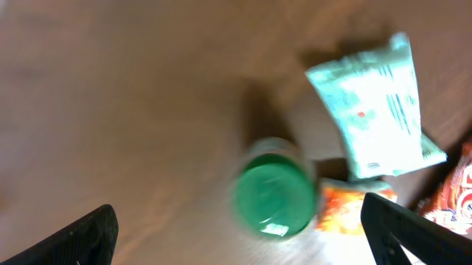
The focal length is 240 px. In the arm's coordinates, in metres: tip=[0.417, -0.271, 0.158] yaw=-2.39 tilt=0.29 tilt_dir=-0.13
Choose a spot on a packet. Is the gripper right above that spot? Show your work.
Packet: pixel (366, 87)
Where the gripper would land: (264, 131)
Gap right in the picture ≈ 0.087 m
Gap up in the picture ≈ 0.050 m
Picture right, in the arm's axes = (cos(yaw), sin(yaw)) = (cos(-2.39), sin(-2.39)) = (-0.731, -0.683)
Picture up, in the arm's axes = (-sin(yaw), cos(yaw)) = (0.683, -0.731)
Move = gap right * picture right + gap up * picture up = 0.087 * (-0.731, -0.683) + 0.050 * (0.683, -0.731) = (-0.029, -0.096) m
Goal = tip + move = (0.417, -0.271) + (-0.029, -0.096) = (0.388, -0.367) m
Distance to move = sqrt((-0.029)^2 + (-0.096)^2) = 0.100 m
Lined up (within 0.02 m)? 0.100 >= 0.02, so no
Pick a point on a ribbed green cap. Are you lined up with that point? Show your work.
Ribbed green cap: pixel (274, 202)
Where the gripper would land: (264, 131)
Gap right in the picture ≈ 0.015 m
Gap up in the picture ≈ -0.039 m
Picture right, in the arm's axes = (cos(yaw), sin(yaw)) = (cos(-2.39), sin(-2.39)) = (-0.731, -0.683)
Picture up, in the arm's axes = (-sin(yaw), cos(yaw)) = (0.683, -0.731)
Move = gap right * picture right + gap up * picture up = 0.015 * (-0.731, -0.683) + (-0.039) * (0.683, -0.731) = (-0.038, 0.018) m
Goal = tip + move = (0.417, -0.271) + (-0.038, 0.018) = (0.379, -0.253) m
Distance to move = sqrt((-0.038)^2 + 0.018^2) = 0.042 m
Lined up (within 0.02 m)? 0.042 >= 0.02, so no
